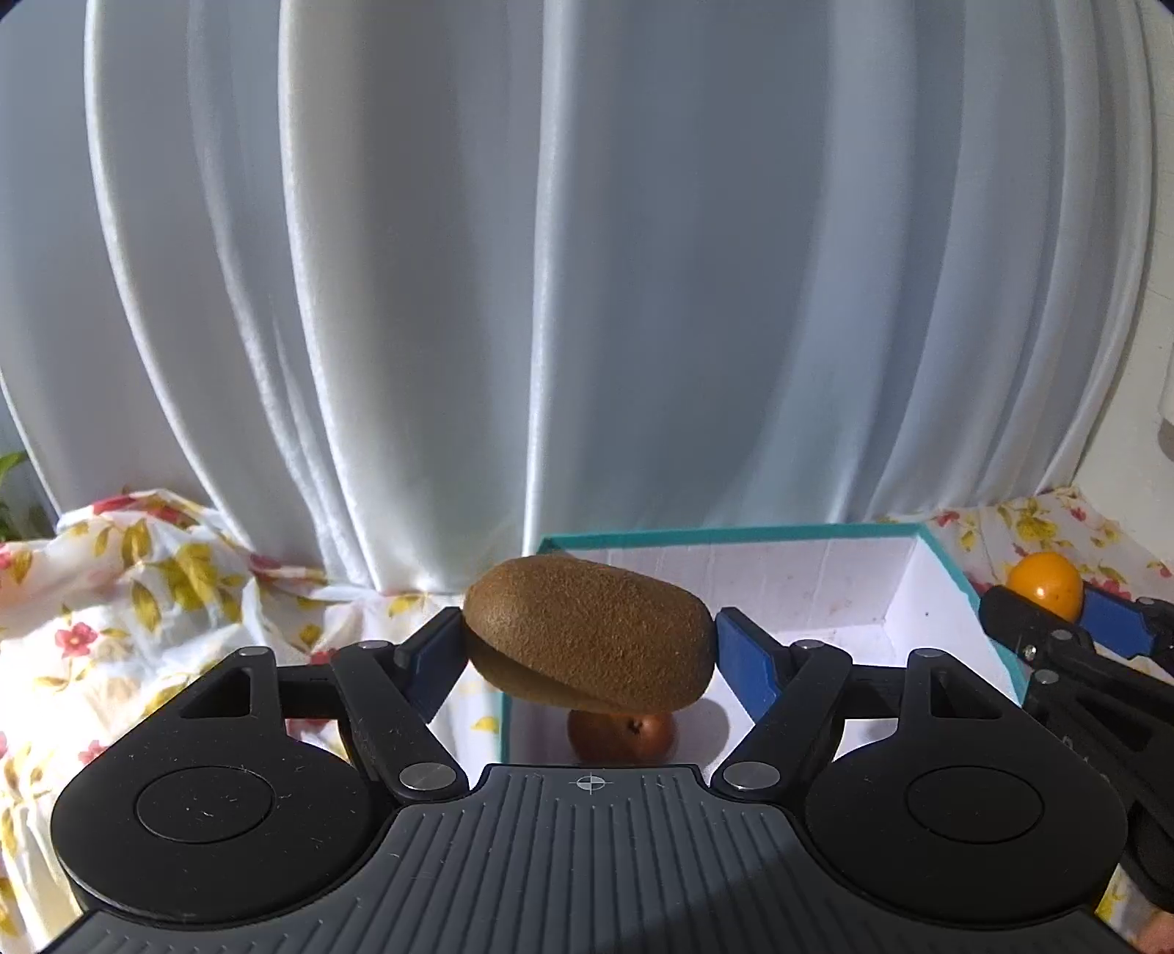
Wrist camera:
the fuzzy brown oval kiwi long side = 2.6 inches
nearer to lens (the teal cardboard box / the fuzzy brown oval kiwi) = The fuzzy brown oval kiwi
